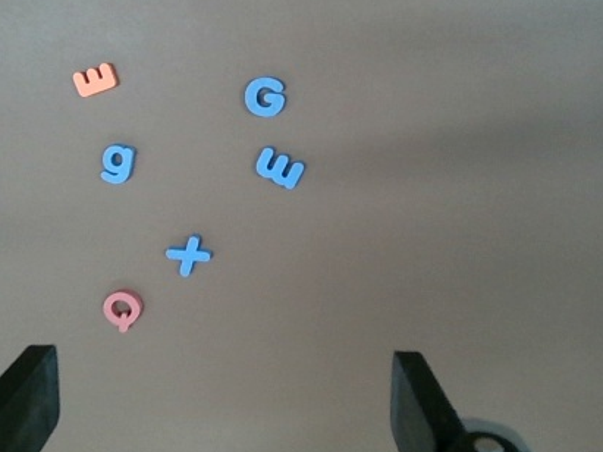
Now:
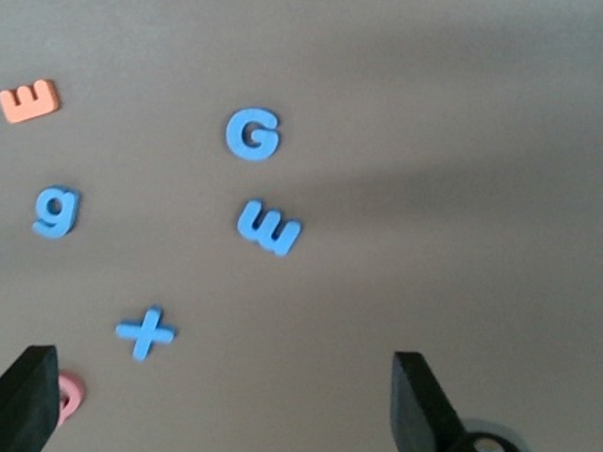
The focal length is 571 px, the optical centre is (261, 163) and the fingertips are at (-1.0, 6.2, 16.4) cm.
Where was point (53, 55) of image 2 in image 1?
[112, 44]
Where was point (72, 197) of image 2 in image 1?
[130, 151]
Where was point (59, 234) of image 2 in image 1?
[121, 180]
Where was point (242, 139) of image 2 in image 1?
[257, 101]
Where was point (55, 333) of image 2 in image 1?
[118, 259]
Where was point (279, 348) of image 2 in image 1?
[292, 263]
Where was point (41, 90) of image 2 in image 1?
[105, 71]
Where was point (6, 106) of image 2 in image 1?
[79, 84]
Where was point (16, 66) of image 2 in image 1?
[85, 54]
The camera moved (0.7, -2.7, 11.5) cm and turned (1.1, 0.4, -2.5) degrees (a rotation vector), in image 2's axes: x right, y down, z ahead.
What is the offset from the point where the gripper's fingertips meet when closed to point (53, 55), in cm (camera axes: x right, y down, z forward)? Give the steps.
In image 1: (112, 44)
Lens distortion: small
Corrected for the turn = (112, 44) rotated by (-1.1, -0.4, 2.5) degrees = (113, 49)
Shift in x = 113 − 53 = 60 px
Pixels from centre = 113 − 261 = -148 px
Depth = (focal length × move right − pixels from centre × move ahead) / shift = (571 × 0.7 − (-148) × 11.5) / 60 = (399.7 − (-1702)) / 60 = 2101.7 / 60 = 35.0 cm
Right of the camera = (x − centre x) × depth / focal length = (53 − 261) × 35.0 / 571 = -12.7 cm
Down from the camera = (y − centre y) × depth / focal length = (55 − 163) × 35.0 / 571 = -6.6 cm
From the fingertips = (right, down, depth) − fingertips = (-12.7, -6.6, 35.0) − (-1.0, 6.2, 16.4) = (-11.7, -12.8, 18.6) cm
Between the fingers? no
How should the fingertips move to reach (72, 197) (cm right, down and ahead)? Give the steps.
In image 1: (130, 151)
Lens distortion: small
Corrected for the turn = (130, 151) rotated by (-1.1, -0.4, 2.5) degrees = (126, 156)
Shift in x = 126 − 72 = 54 px
Pixels from centre = 126 − 261 = -135 px
Depth = (focal length × move right − pixels from centre × move ahead) / shift = (571 × 0.7 − (-135) × 11.5) / 54 = (399.7 − (-1552.5)) / 54 = 1952.2 / 54 = 36.2 cm
Right of the camera = (x − centre x) × depth / focal length = (72 − 261) × 36.2 / 571 = -12.0 cm
Down from the camera = (y − centre y) × depth / focal length = (197 − 163) × 36.2 / 571 = 2.2 cm
From the fingertips = (right, down, depth) − fingertips = (-12.0, 2.2, 36.2) − (-1.0, 6.2, 16.4) = (-11.0, -4.0, 19.8) cm
Between the fingers? no
